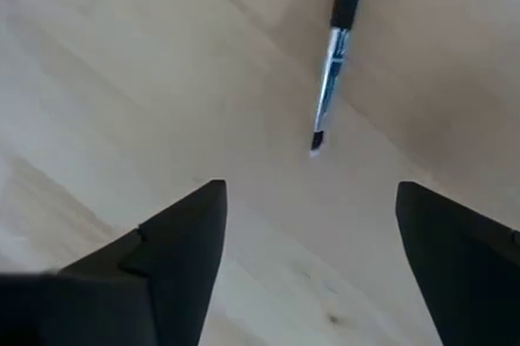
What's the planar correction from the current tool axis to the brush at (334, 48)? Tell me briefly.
Shift 0.5 cm to the right and 4.0 cm up.

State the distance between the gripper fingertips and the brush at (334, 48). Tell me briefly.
The gap is 4.4 cm.

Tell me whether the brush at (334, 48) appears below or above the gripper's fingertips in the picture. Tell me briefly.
The brush at (334, 48) appears above the gripper's fingertips in the picture.

